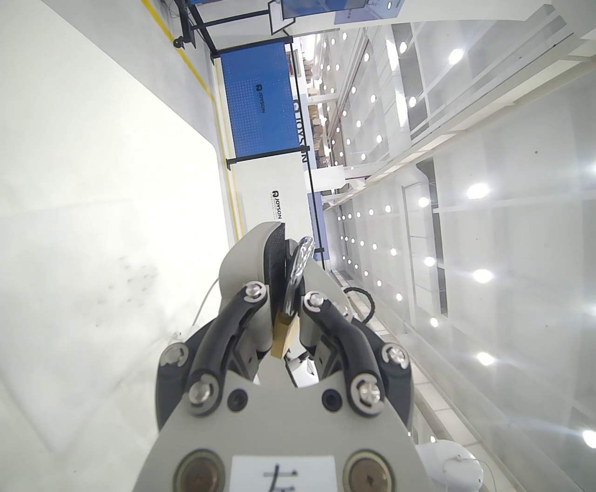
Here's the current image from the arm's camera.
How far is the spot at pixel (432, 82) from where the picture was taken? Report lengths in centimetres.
~512.7 centimetres

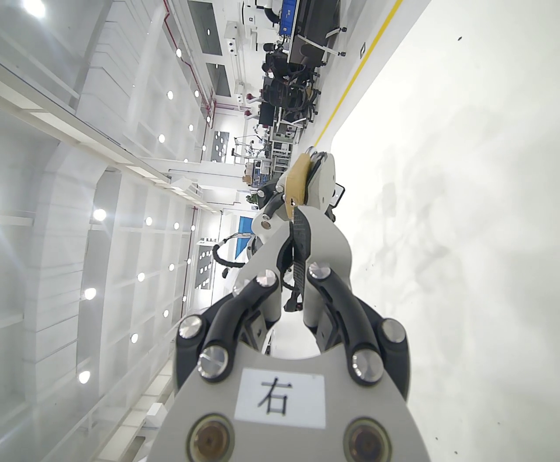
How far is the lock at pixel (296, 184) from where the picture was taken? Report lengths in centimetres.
~16.7 centimetres

